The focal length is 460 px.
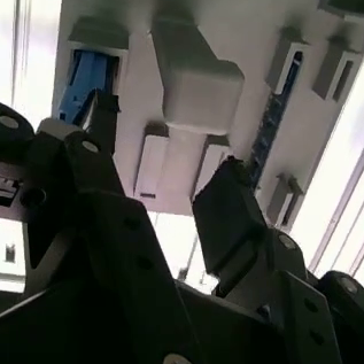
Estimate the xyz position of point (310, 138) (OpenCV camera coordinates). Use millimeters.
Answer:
(99, -34, 365)

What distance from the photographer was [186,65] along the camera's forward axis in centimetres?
18.2

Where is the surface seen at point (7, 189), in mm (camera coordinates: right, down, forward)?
(-39, 2, 99)

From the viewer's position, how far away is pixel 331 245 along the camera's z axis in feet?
1.42

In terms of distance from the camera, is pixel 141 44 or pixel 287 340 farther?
pixel 141 44

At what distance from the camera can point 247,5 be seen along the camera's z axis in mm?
307

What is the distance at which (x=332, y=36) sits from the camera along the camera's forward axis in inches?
12.77

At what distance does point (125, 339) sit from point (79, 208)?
3.3 cm

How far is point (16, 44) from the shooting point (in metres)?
0.31

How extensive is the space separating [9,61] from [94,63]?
3.70 inches

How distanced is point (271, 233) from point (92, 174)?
0.05 meters

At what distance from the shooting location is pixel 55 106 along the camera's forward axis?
32.9 centimetres

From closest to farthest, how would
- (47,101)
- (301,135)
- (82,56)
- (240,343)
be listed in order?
(240,343) → (82,56) → (47,101) → (301,135)

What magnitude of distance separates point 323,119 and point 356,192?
0.08 m

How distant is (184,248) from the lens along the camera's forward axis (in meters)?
0.42

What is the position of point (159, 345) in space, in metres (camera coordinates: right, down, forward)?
(-0.003, 0.024, 0.066)

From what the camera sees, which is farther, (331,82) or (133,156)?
(133,156)

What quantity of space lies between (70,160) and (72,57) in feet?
0.62

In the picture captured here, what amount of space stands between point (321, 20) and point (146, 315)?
298 mm

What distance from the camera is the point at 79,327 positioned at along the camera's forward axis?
7.2cm

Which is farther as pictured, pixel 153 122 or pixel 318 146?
pixel 318 146

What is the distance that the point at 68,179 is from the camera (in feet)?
0.33

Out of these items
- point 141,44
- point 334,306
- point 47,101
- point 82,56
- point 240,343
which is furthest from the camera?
point 47,101
